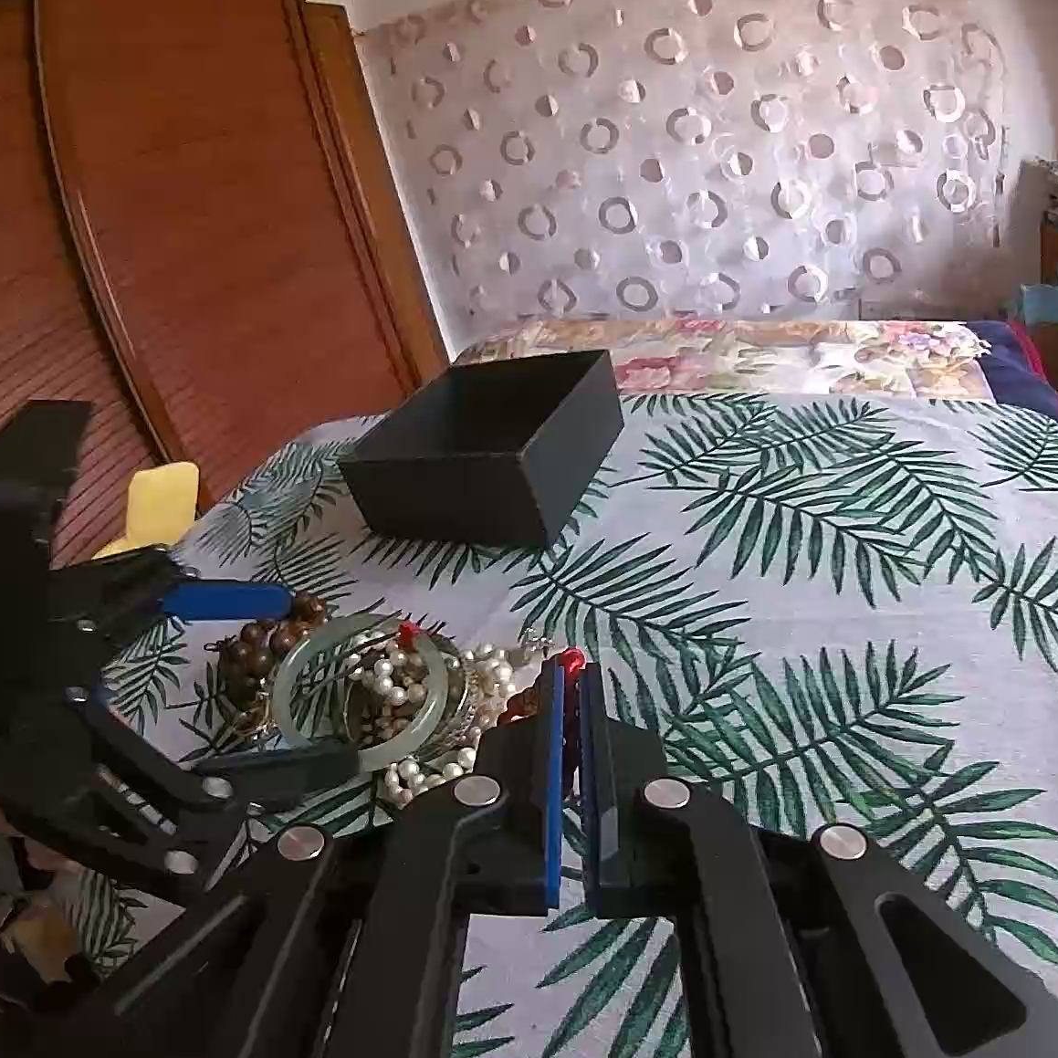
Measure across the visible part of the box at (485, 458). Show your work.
Real span ~ 16.1 cm
Opposite edges: (343, 476), (613, 443)
Span in pixels = sqrt((613 - 343)**2 + (476 - 443)**2) = 272 px
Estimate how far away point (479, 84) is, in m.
1.602
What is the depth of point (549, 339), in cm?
142.1
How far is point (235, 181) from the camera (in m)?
0.838
